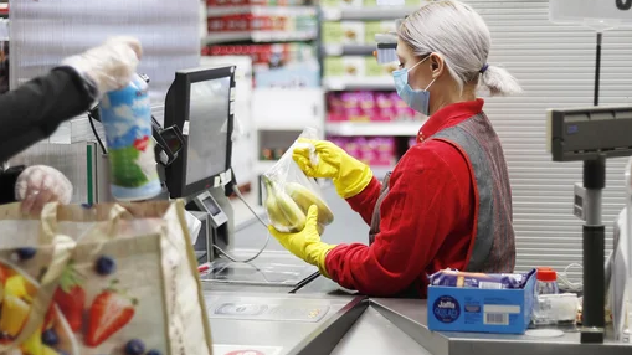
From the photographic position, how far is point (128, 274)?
1.69m

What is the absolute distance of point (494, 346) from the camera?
2.28 m

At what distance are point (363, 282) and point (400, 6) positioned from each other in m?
7.34

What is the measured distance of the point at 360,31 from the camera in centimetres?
1007

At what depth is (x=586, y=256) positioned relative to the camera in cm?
214

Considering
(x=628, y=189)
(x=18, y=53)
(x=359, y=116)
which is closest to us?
(x=628, y=189)

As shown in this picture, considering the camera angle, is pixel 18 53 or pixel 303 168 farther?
pixel 303 168

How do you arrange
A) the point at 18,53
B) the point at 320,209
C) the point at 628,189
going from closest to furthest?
the point at 628,189, the point at 18,53, the point at 320,209

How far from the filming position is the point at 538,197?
11.1 feet

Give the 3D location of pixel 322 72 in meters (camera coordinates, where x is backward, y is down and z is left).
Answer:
(-10.36, -1.00, -0.06)

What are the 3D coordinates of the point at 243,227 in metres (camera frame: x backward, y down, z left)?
(-4.40, 0.20, 0.29)

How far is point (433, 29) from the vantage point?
306 centimetres

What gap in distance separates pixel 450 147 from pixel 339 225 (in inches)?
102

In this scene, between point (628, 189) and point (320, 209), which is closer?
point (628, 189)

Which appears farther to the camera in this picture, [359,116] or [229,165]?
[359,116]

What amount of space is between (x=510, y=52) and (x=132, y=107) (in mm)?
1679

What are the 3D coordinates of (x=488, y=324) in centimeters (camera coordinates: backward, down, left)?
(-232, 31, -37)

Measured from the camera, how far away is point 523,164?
11.1ft

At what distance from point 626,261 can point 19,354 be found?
123 centimetres

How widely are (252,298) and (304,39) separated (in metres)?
10.1

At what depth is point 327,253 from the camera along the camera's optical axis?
3011 mm

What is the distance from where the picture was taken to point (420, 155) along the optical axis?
2.80 metres

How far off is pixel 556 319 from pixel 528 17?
127 centimetres
